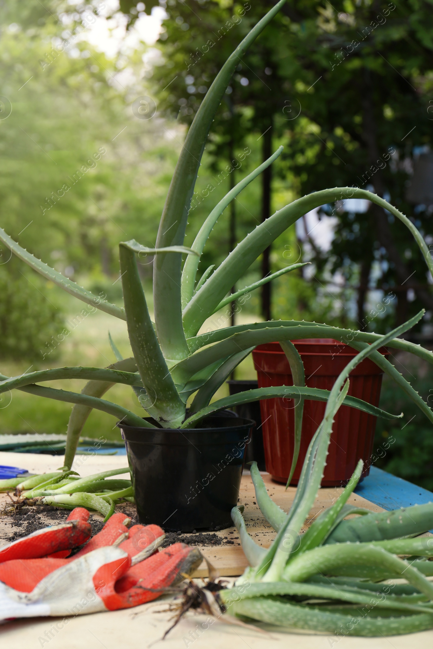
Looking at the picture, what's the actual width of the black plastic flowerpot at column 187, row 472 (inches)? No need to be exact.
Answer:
5 inches.
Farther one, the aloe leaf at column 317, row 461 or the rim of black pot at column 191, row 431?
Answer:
The rim of black pot.
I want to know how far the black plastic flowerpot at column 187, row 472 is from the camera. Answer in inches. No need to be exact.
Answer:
33 inches.
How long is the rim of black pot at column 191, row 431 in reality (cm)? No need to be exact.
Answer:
14 centimetres.
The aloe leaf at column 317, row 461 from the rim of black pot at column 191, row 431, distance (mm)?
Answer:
167 millimetres.
